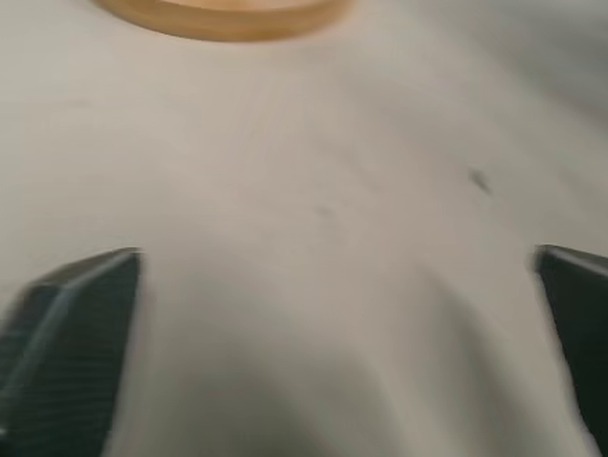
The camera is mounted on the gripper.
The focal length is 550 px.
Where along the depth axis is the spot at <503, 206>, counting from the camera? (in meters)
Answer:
About 0.164 m.
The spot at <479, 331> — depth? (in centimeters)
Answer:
About 13.0 cm.
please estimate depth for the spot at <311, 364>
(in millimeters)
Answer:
About 118 mm.
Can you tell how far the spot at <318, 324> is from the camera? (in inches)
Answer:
About 4.9 in.
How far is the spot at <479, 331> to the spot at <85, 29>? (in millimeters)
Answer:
About 177 mm.
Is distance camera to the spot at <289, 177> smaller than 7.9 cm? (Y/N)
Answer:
N.
